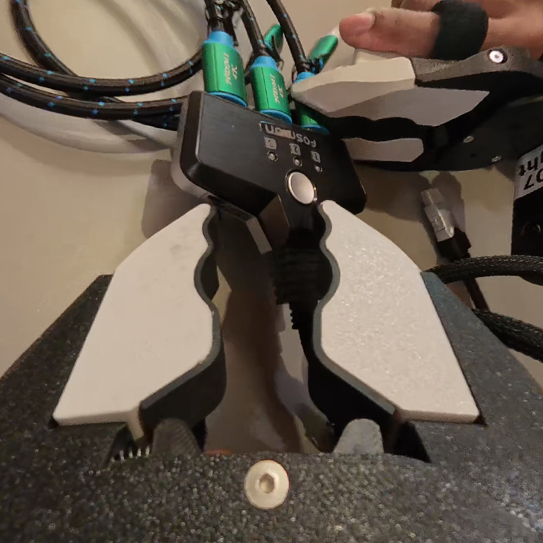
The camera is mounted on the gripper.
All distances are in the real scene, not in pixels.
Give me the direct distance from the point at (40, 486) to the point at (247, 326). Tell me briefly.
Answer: Approximately 0.110m.
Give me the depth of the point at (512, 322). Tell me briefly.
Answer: Depth: 0.114m.
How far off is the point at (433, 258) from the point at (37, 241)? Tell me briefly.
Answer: Somewhere around 0.224m.
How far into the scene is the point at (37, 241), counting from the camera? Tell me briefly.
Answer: It's roughly 0.131m from the lens.
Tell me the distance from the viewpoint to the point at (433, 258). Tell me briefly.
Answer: It's 0.246m away.
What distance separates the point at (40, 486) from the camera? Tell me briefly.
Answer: Depth: 0.056m.
